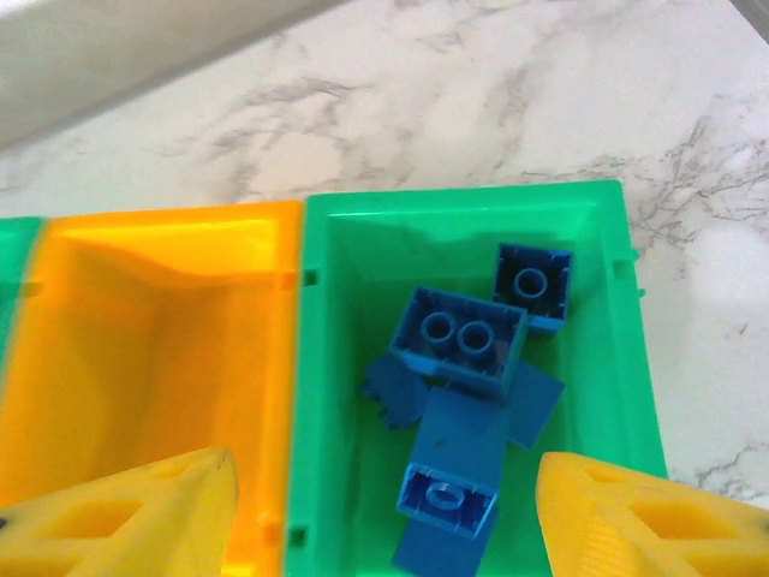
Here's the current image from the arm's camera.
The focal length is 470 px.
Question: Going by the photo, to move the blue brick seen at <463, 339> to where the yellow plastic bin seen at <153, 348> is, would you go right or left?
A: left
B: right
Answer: A

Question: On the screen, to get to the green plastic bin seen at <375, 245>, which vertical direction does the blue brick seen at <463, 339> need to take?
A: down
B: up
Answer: B

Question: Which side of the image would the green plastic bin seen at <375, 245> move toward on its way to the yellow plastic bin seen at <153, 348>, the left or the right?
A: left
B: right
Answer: A

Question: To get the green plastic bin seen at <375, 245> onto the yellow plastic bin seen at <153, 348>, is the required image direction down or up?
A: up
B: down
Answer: B

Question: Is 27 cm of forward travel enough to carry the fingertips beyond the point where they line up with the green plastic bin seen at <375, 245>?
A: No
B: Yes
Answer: B

